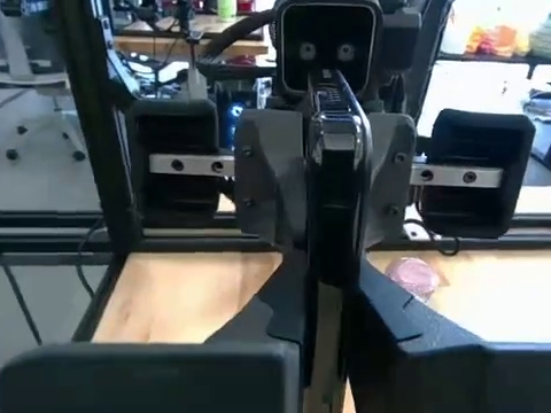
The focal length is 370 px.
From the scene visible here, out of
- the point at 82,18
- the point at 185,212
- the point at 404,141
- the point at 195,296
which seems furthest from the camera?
the point at 195,296

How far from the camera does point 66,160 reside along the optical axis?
2.397 meters

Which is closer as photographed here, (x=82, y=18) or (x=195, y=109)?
(x=195, y=109)

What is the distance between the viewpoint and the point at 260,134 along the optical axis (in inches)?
5.70

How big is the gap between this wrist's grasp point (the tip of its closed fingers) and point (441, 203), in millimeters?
100

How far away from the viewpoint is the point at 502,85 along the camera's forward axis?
353.7 centimetres

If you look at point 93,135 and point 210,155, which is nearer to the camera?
point 210,155

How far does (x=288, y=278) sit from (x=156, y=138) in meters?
0.131

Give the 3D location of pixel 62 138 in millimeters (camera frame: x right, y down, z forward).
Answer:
(-1481, -477, 2664)

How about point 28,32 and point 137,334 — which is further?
point 28,32

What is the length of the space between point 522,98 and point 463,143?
4.067 m

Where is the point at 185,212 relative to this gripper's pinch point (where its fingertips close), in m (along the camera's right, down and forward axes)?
(-0.060, -0.015, 0.078)

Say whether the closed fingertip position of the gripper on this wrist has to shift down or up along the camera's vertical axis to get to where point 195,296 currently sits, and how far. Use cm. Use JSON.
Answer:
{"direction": "down", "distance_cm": 9.2}

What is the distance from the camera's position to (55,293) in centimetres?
46.9

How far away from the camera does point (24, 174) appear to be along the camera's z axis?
2.237 m

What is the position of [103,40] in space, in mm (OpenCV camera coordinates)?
(-171, -166, 380)

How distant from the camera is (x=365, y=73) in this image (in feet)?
0.598

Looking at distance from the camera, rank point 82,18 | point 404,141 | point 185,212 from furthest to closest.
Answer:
point 82,18 → point 185,212 → point 404,141

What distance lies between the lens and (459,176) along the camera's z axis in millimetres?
170

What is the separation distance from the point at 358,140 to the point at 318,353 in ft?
0.156

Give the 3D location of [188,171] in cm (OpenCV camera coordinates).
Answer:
(-4.2, -1.7, 18.3)

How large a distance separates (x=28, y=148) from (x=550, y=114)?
4075 millimetres

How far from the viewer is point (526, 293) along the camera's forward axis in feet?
1.541

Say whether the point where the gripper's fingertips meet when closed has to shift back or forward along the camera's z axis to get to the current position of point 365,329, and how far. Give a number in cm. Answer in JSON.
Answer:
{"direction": "back", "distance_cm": 3.9}

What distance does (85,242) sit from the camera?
1.698ft

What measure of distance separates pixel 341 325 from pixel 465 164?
12.4 centimetres
